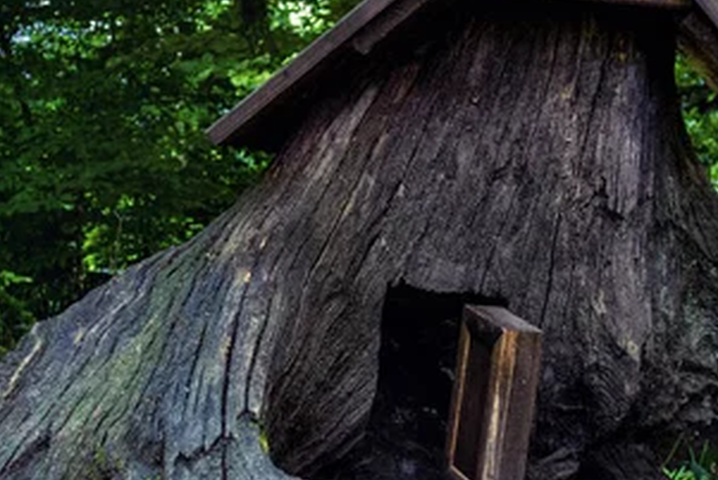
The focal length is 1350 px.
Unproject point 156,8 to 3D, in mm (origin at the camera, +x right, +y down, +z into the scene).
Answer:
(-1403, -1602, 9291)

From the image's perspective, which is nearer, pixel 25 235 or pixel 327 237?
pixel 327 237

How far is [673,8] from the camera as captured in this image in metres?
4.08

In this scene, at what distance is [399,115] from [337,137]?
0.68ft

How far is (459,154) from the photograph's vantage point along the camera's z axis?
13.8 feet

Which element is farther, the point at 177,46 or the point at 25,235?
the point at 25,235

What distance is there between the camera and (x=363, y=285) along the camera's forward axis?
158 inches

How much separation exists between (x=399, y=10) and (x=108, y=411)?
4.71ft

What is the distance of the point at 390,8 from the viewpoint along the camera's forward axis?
3.97 metres

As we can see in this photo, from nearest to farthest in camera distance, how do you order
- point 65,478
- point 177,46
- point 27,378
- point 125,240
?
point 65,478
point 27,378
point 177,46
point 125,240

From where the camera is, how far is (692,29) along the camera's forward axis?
4.21 meters

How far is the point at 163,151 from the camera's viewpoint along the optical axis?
28.9 feet

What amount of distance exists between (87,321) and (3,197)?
5553 mm

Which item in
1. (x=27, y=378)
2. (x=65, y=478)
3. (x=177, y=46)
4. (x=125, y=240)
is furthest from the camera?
(x=125, y=240)

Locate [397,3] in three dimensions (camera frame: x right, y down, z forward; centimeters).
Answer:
(11, -70, 397)

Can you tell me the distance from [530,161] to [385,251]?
0.56 m

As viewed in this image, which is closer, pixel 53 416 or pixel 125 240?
pixel 53 416

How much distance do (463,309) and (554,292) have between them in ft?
1.03

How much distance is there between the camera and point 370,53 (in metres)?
4.22

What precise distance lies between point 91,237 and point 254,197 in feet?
21.4

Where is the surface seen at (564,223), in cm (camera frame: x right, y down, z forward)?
(64, -5, 417)

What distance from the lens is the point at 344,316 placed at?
396 cm

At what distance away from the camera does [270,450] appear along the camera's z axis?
369 cm
